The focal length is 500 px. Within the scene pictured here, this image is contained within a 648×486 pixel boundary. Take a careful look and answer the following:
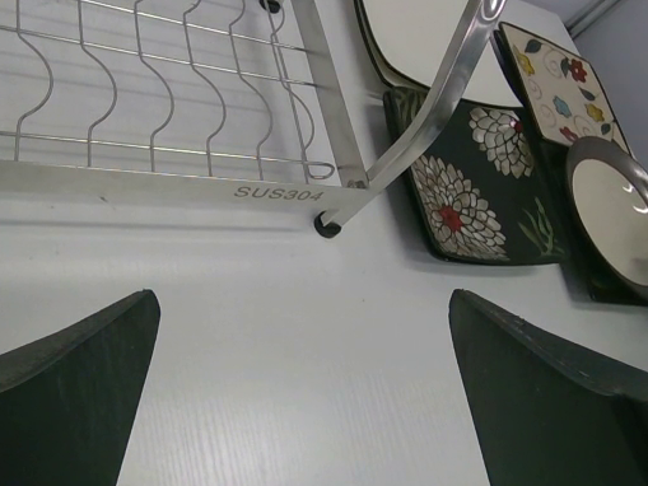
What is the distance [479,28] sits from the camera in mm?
286

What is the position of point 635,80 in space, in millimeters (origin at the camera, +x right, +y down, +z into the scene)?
(536, -279, 869)

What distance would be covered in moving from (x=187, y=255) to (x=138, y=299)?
22.1cm

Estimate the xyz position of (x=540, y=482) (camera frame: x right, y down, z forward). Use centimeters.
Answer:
(4.1, 4.5, 9.4)

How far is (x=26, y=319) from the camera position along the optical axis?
283mm

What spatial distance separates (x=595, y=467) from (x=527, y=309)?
1.545 feet

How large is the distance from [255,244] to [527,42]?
22.54 inches

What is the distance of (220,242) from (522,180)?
0.36 meters

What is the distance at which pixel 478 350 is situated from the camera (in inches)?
5.06

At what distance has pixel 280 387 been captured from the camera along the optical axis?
345 millimetres

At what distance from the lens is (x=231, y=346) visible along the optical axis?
0.34 metres

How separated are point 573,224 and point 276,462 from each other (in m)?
0.43

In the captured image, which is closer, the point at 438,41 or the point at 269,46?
the point at 269,46

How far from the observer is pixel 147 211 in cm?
34.9

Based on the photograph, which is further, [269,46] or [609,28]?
[609,28]

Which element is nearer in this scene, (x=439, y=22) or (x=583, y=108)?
(x=439, y=22)

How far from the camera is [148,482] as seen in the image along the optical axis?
0.921 feet

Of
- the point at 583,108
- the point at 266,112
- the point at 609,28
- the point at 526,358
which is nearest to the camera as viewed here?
the point at 526,358

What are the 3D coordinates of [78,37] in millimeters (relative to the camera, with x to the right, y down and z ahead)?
(-192, -160, 381)

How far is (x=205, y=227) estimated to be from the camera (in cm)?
36.8

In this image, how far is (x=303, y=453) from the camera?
334 mm

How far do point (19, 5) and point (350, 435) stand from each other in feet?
1.31

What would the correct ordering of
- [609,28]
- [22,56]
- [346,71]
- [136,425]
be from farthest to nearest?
[609,28] → [346,71] → [22,56] → [136,425]
